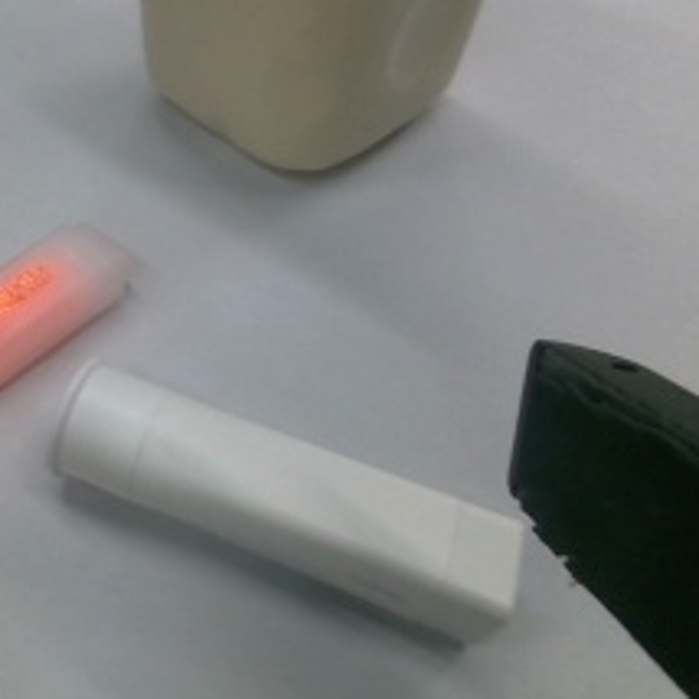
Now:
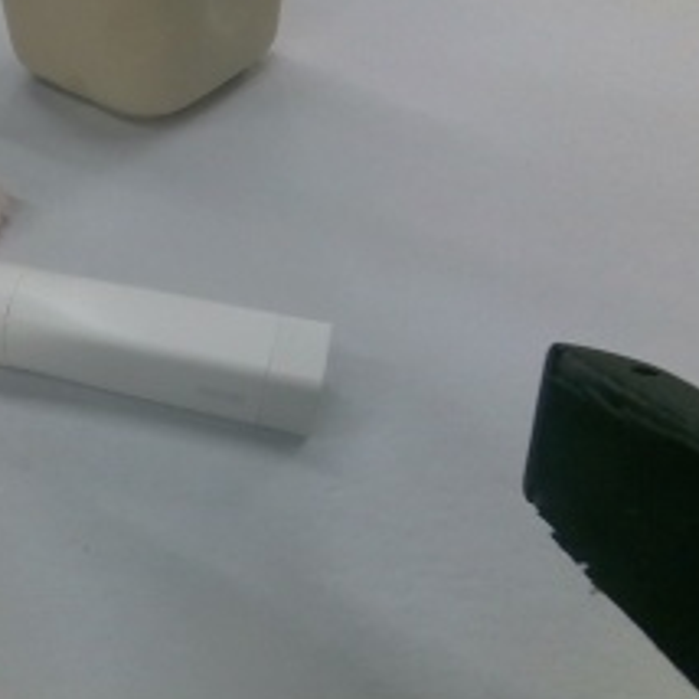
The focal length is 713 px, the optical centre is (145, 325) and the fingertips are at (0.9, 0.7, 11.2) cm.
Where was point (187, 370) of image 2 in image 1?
[343, 557]
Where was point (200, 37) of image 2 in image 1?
[374, 93]
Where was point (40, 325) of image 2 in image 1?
[178, 475]
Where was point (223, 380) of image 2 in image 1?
[386, 577]
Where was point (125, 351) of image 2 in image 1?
[272, 520]
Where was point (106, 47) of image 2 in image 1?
[261, 94]
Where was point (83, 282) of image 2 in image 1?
[226, 420]
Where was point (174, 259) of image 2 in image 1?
[319, 367]
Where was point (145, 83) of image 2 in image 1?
[300, 136]
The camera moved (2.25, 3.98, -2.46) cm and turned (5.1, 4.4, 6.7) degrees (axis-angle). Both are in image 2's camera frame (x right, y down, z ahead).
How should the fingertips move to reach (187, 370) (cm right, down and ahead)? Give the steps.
Same point in image 1: (343, 557)
Lens distortion: small
Corrected for the turn = (343, 557) rotated by (-5.1, -4.4, -6.7) degrees = (320, 602)
Parallax in y = 602 − 370 = 232 px
Pixels from centre = 602 − 325 = 277 px
Depth = (focal length × move down − pixels from centre × move ahead) ÷ parallax = (713 × 3.98 − 277 × (-2.46)) ÷ 232 = (2837.74 − (-681.42)) ÷ 232 = 3519.16 ÷ 232 = 15.2 cm
Right of the camera = (x − centre x) × depth ÷ focal length = (187 − 145) × 15.2 ÷ 713 = 0.9 cm
Down from the camera = (y − centre y) × depth ÷ focal length = (370 − 325) × 15.2 ÷ 713 = 1.0 cm
Offset = (right, down, depth) − fingertips = (0.9, 1.0, 15.2) − (0.9, 0.7, 11.2) = (0.0, 0.3, 4.0) cm
Would the fingertips close on that exact spot? no
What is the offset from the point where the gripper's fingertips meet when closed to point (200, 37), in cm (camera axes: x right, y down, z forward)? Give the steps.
Same point in image 1: (374, 93)
Lens distortion: small
Corrected for the turn = (374, 93) rotated by (-5.1, -4.4, -6.7) degrees = (287, 144)
Parallax in y = 144 − 37 = 107 px
Pixels from centre = 144 − 325 = -181 px
Depth = (focal length × move down − pixels from centre × move ahead) ÷ parallax = (713 × 3.98 − (-181) × (-2.46)) ÷ 107 = (2837.74 − 445.26) ÷ 107 = 2392.48 ÷ 107 = 22.4 cm
Right of the camera = (x − centre x) × depth ÷ focal length = (200 − 145) × 22.4 ÷ 713 = 1.7 cm
Down from the camera = (y − centre y) × depth ÷ focal length = (37 − 325) × 22.4 ÷ 713 = -9.0 cm
Offset = (right, down, depth) − fingertips = (1.7, -9.0, 22.4) − (0.9, 0.7, 11.2) = (0.8, -9.7, 11.2) cm
Would the fingertips close on that exact spot? no
